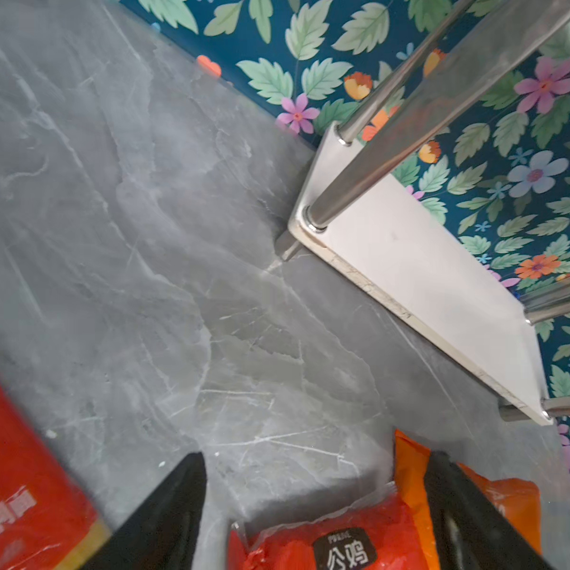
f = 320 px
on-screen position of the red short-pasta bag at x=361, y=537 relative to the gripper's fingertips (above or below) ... below
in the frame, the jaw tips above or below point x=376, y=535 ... above
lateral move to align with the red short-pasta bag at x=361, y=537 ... right by 30 mm
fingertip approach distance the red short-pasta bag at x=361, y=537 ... 76 mm
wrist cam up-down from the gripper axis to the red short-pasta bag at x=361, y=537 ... down by 187 mm
